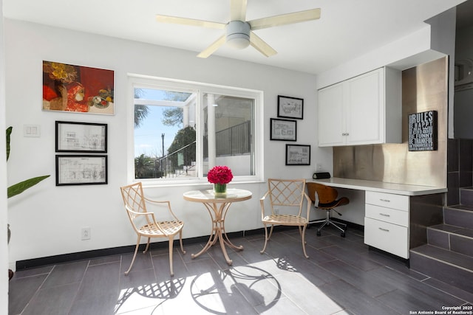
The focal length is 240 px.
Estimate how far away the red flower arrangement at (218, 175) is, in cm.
278.5
